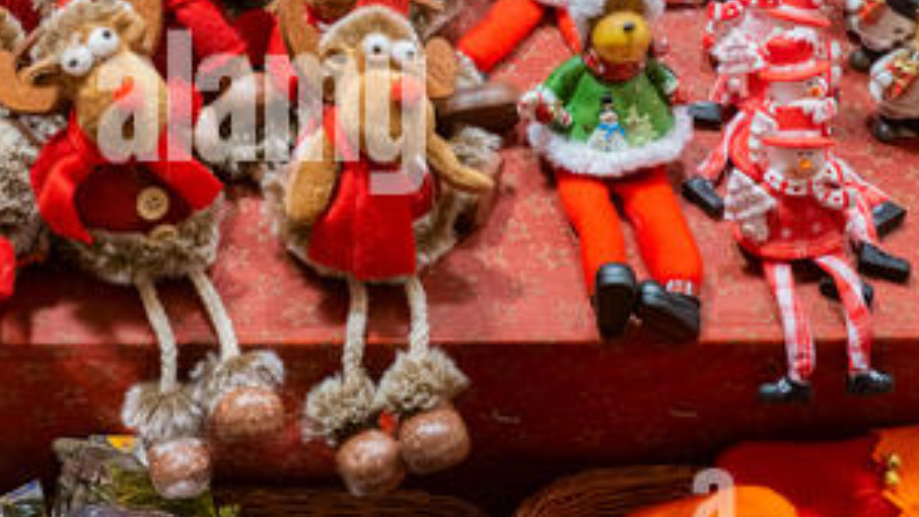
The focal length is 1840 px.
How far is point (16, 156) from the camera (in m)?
0.831
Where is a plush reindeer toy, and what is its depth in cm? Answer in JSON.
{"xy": [141, 220], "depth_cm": 81.6}
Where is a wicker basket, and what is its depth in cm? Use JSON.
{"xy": [384, 515], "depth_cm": 88.3}
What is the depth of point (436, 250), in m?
0.845
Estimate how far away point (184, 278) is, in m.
0.849
